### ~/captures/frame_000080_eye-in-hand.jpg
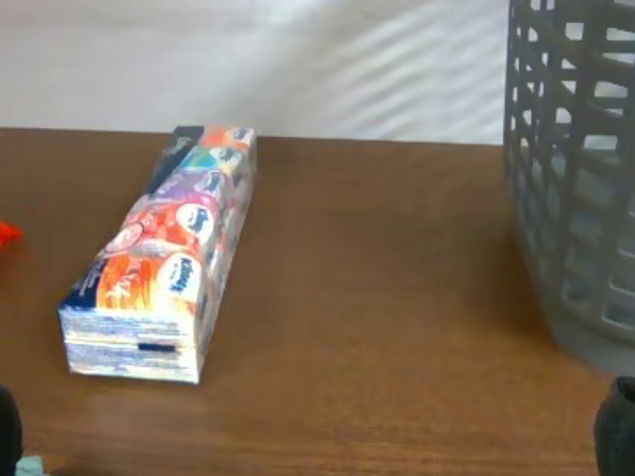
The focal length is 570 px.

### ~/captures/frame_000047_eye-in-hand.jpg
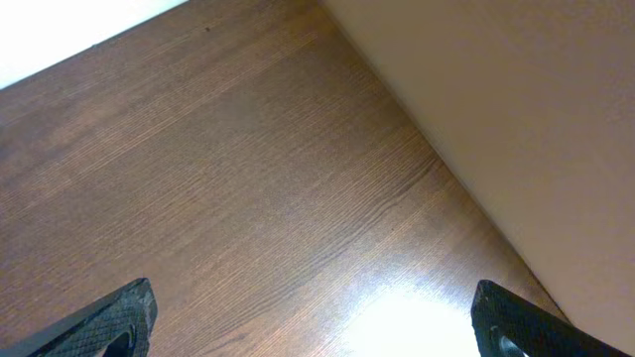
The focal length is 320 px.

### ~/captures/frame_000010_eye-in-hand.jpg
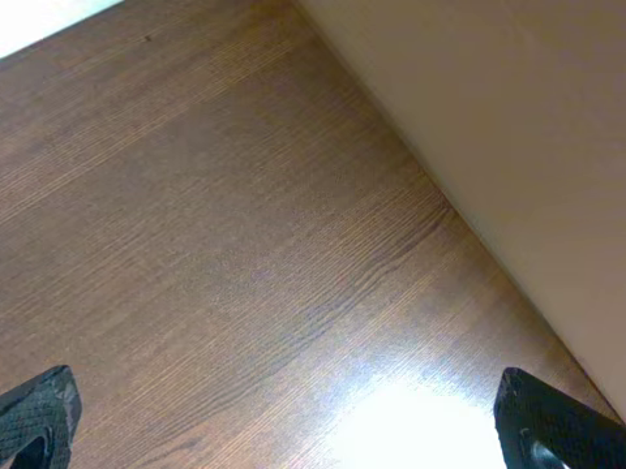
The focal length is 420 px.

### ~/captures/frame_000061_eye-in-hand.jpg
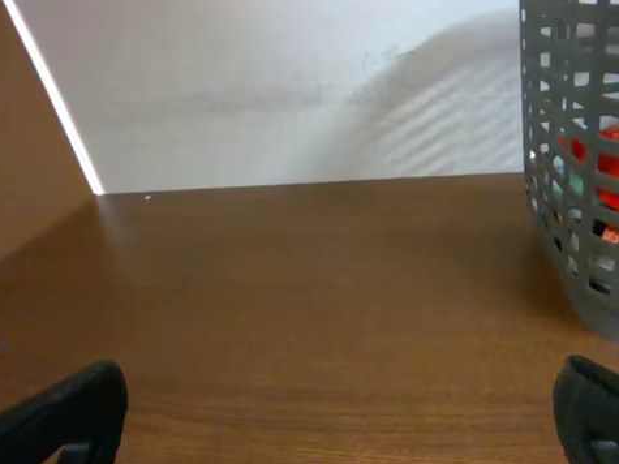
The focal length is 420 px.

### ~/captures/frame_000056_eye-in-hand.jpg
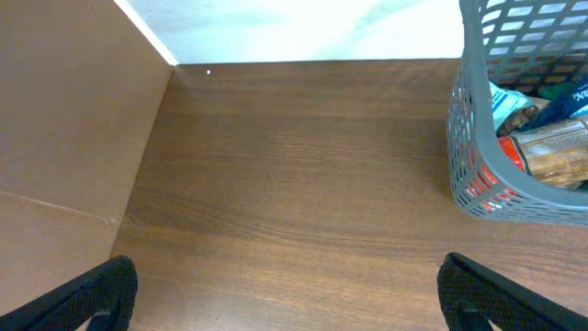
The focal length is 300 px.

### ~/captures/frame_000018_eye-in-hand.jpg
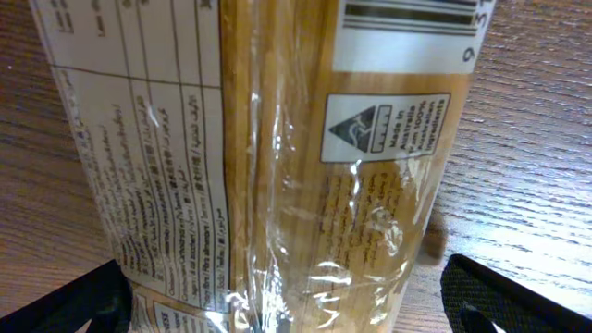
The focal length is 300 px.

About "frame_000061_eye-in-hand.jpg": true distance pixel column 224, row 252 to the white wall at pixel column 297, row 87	25cm
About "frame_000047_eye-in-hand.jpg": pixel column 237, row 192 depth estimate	43cm
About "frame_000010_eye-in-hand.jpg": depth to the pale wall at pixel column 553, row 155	37cm
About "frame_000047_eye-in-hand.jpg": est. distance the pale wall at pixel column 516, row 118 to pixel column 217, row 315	42cm
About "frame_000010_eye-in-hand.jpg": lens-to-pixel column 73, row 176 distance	41cm
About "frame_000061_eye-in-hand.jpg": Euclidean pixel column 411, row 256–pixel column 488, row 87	26cm
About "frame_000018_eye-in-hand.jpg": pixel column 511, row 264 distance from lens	10cm
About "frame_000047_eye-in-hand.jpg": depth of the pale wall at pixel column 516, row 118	35cm
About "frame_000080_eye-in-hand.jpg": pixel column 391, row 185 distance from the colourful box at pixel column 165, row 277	28cm
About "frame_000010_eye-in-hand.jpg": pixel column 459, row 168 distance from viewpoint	47cm
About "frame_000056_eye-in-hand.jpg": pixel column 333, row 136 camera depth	62cm
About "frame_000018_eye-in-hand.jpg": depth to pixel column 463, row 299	8cm
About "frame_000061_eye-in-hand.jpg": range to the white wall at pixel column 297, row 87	59cm
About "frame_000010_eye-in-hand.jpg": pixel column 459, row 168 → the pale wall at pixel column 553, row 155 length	11cm
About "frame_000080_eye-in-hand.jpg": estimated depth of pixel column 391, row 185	54cm
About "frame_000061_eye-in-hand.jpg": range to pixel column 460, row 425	26cm
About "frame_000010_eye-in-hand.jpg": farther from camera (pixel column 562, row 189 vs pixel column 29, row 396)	Pixel column 562, row 189
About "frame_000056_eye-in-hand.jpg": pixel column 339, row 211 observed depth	56cm
